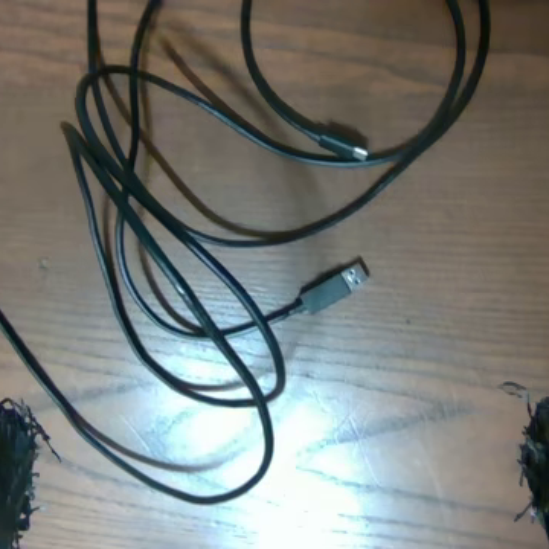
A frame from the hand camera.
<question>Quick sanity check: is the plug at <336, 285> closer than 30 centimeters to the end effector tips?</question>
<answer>Yes.</answer>
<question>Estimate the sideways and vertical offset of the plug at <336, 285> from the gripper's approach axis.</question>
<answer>3.9 centimeters to the right, 5.4 centimeters down.</answer>
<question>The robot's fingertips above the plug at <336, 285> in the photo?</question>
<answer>No.</answer>
